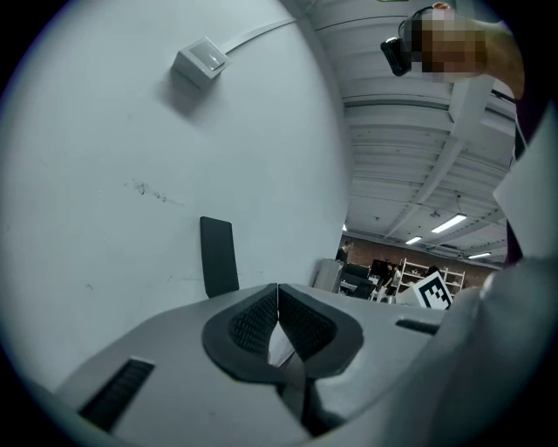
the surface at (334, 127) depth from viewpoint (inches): 35.3
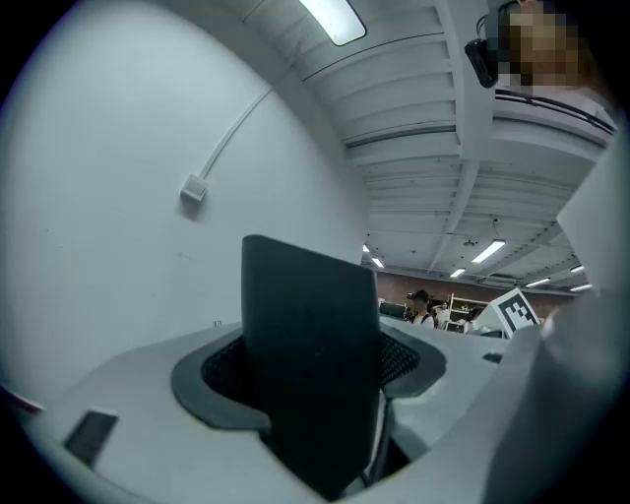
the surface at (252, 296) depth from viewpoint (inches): 3.2
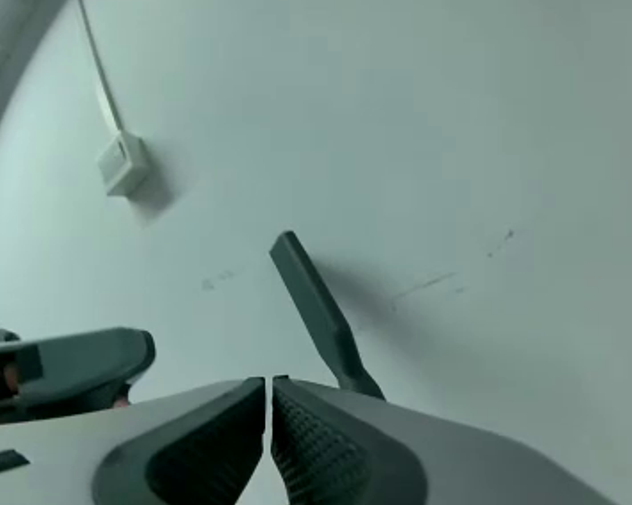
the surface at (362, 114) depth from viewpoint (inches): 13.0
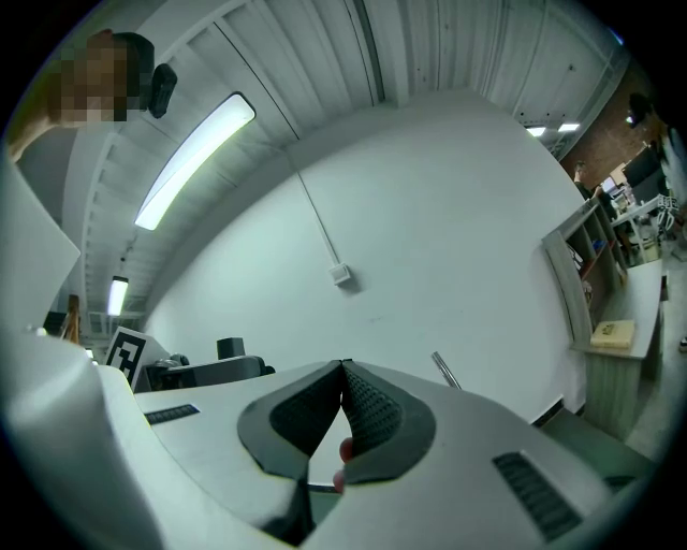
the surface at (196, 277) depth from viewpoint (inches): 46.6
